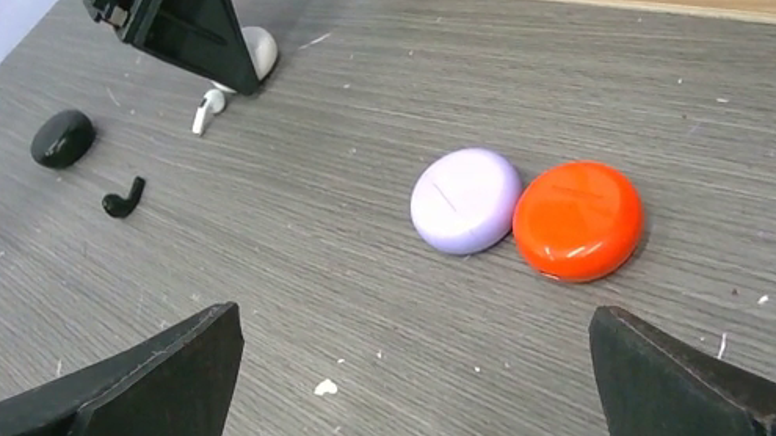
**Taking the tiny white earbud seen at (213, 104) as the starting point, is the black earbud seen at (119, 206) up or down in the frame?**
down

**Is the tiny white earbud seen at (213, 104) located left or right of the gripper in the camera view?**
left

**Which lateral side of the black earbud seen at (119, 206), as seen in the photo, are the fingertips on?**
right

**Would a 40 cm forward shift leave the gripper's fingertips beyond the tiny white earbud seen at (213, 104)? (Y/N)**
Y

